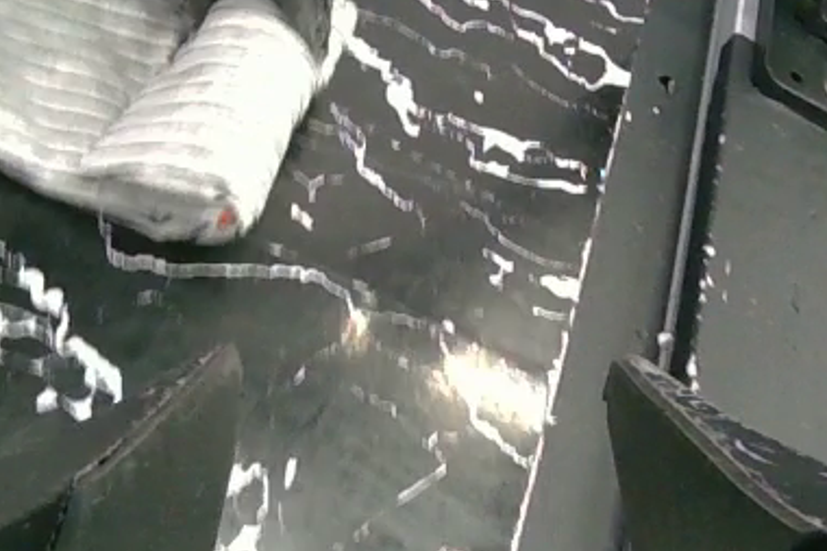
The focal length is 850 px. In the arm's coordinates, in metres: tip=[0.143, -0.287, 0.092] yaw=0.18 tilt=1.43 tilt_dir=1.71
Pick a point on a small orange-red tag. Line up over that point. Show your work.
Small orange-red tag: pixel (227, 212)
Where the gripper would land: (331, 510)
Error right in the picture ≈ -0.038 m
Error up in the picture ≈ 0.060 m
Picture right, in the arm's axes = (cos(yaw), sin(yaw)) = (cos(0.18), sin(0.18)) = (0.984, 0.179)
Picture up, in the arm's axes = (-sin(yaw), cos(yaw)) = (-0.179, 0.984)
Move = error right * picture right + error up * picture up = -0.038 * (0.984, 0.179) + 0.060 * (-0.179, 0.984) = (-0.048, 0.052) m
Target = tip + move = (0.143, -0.287) + (-0.048, 0.052) = (0.095, -0.235) m
Length of the move = sqrt((-0.048)^2 + 0.052^2) = 0.071 m
Already lined up (within 0.02 m)? 0.071 >= 0.02, so no
